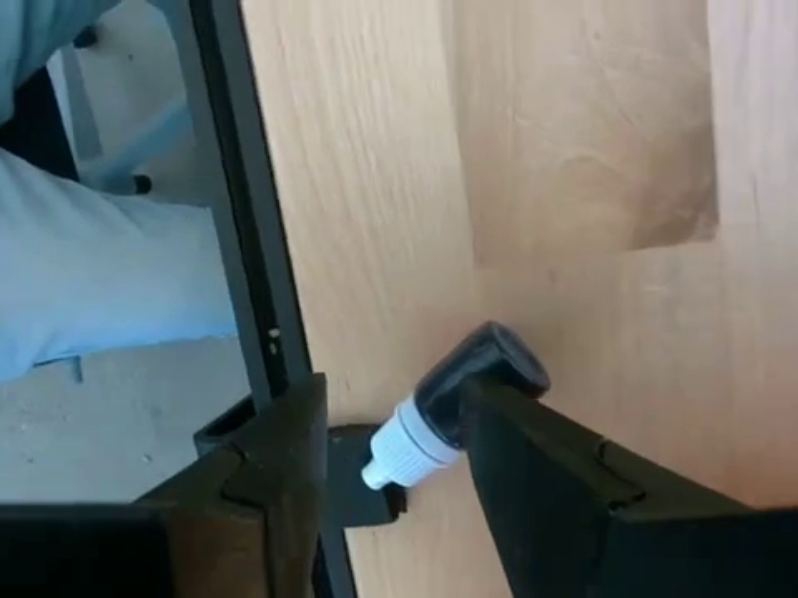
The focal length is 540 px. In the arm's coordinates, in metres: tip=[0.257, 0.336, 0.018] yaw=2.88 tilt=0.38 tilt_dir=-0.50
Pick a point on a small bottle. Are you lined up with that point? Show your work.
Small bottle: at (448, 412)
Where the gripper would land: (407, 372)
Offset right in the picture ≈ 0.013 m
Offset up in the picture ≈ -0.001 m
Picture right, in the arm's axes = (cos(yaw), sin(yaw)) = (cos(2.88), sin(2.88)) = (-0.966, 0.259)
Picture up, in the arm's axes = (-sin(yaw), cos(yaw)) = (-0.259, -0.966)
Move = offset right × picture right + offset up × picture up = 0.013 × (-0.966, 0.259) + (-0.001) × (-0.259, -0.966) = (-0.012, 0.004) m
Target = tip + move = (0.257, 0.336) + (-0.012, 0.004) = (0.245, 0.340) m
Length of the move = √((-0.012)² + 0.004²) = 0.013 m
Lined up (within 0.02 m)? 0.013 < 0.02, so yes
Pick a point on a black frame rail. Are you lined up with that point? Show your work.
Black frame rail: at (250, 249)
Where the gripper would land: (407, 372)
Offset right in the picture ≈ -0.038 m
Offset up in the picture ≈ 0.025 m
Picture right, in the arm's axes = (cos(yaw), sin(yaw)) = (cos(2.88), sin(2.88)) = (-0.966, 0.259)
Picture up, in the arm's axes = (-sin(yaw), cos(yaw)) = (-0.259, -0.966)
Move = offset right × picture right + offset up × picture up = -0.038 × (-0.966, 0.259) + 0.025 × (-0.259, -0.966) = (0.030, -0.034) m
Target = tip + move = (0.257, 0.336) + (0.030, -0.034) = (0.287, 0.302) m
Length of the move = √(0.030² + (-0.034)²) = 0.045 m
Lined up (within 0.02 m)? 0.045 ≥ 0.02, so no
